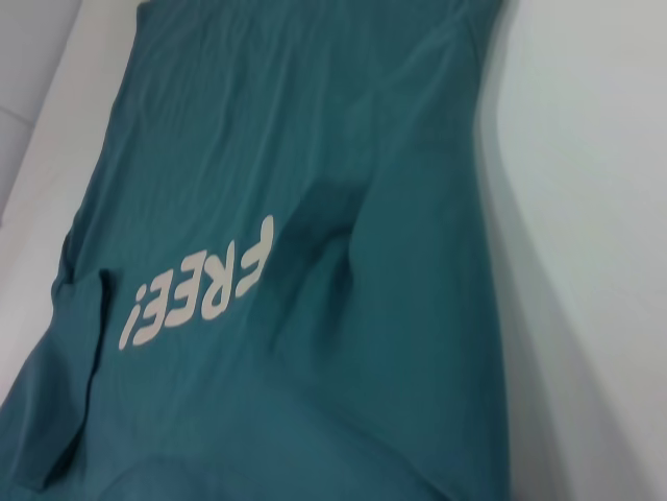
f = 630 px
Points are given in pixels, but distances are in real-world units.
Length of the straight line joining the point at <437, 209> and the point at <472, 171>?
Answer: Around 1.0 inches.
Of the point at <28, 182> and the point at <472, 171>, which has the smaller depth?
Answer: The point at <472, 171> is closer.
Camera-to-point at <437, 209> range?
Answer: Around 11.2 inches.
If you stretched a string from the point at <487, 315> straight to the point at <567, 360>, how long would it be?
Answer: Just about 1.4 inches.
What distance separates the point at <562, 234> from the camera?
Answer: It's roughly 9.7 inches from the lens.
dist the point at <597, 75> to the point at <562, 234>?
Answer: Somewhere around 2.7 inches.
